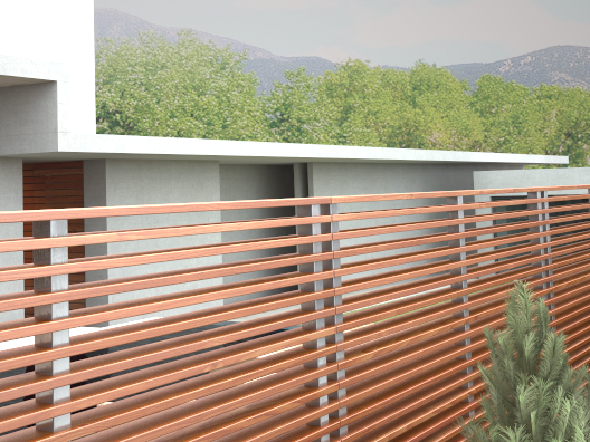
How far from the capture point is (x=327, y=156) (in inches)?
753

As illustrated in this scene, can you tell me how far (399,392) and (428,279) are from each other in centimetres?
88

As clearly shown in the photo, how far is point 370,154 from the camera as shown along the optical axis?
20.8 meters

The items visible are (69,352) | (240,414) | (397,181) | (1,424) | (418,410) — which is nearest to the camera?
(1,424)

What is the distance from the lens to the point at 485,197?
26151mm

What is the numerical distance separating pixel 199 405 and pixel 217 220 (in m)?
14.6

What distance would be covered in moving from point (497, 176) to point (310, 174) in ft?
20.9

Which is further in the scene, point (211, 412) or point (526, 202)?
point (526, 202)

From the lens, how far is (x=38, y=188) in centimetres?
1669

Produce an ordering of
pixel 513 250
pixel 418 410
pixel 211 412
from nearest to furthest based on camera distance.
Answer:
1. pixel 211 412
2. pixel 418 410
3. pixel 513 250

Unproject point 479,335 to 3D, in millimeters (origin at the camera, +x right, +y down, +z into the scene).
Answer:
(1190, 728, 6720)

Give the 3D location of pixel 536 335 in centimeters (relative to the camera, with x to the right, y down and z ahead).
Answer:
(110, 51, 478)

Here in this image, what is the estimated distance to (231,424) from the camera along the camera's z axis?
12.9 feet

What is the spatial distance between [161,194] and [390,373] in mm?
11895

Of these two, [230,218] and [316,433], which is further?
[230,218]

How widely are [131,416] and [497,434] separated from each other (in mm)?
2116

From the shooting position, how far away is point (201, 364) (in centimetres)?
377

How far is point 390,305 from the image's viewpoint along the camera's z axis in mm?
5521

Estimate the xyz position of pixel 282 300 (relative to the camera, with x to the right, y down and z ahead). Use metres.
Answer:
(-0.06, 0.33, 4.30)

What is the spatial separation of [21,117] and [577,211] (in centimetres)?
1630

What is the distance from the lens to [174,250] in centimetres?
368

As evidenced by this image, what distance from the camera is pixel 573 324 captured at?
27.6 ft
